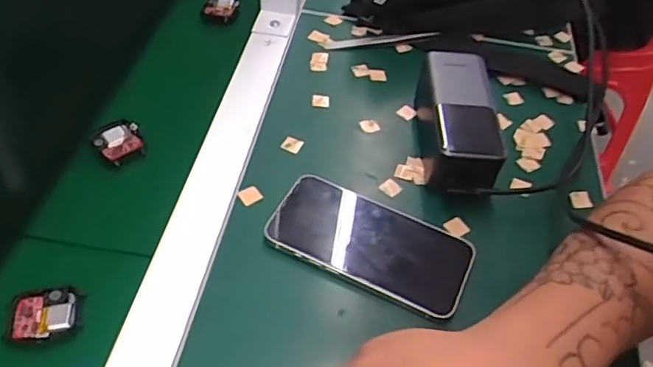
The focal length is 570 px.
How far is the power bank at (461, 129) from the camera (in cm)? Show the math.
Edges: (465, 53), (468, 190)
Real span parallel to the image plane ≈ 11.6 cm
Span in the image = √((468 - 465)² + (190 - 53)²) = 137 px
Depth = focal length × real span / span in the image = 570 × 11.6 / 137 = 48.3 cm
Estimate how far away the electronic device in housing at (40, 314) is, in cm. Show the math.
Edges: (9, 319), (80, 311)
Real span parallel to the image plane ≈ 4.6 cm
Span in the image = √((80 - 9)² + (319 - 311)²) = 71 px
Depth = focal length × real span / span in the image = 570 × 4.6 / 71 = 36.9 cm
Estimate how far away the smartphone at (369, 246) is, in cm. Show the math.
Edges: (279, 203), (465, 285)
Real span parallel to the image plane ≈ 15.0 cm
Span in the image = √((465 - 279)² + (285 - 203)²) = 203 px
Depth = focal length × real span / span in the image = 570 × 15.0 / 203 = 42.1 cm
